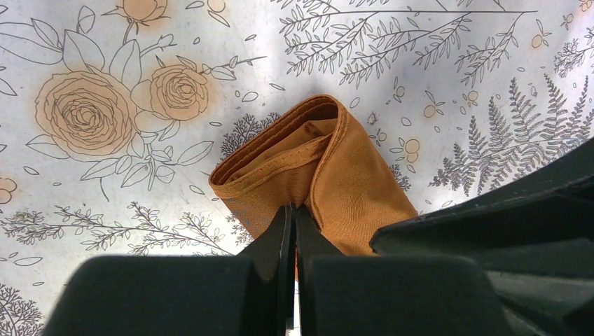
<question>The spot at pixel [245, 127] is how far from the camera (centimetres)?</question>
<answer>Looks like 15.8 cm.</answer>
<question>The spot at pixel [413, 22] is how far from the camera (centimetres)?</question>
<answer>Looks like 16.6 cm.</answer>
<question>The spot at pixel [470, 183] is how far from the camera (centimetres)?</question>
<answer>Looks like 22.2 cm.</answer>
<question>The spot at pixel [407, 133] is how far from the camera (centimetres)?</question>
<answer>Looks like 19.0 cm.</answer>
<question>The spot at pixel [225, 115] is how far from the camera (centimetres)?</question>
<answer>Looks like 15.3 cm.</answer>
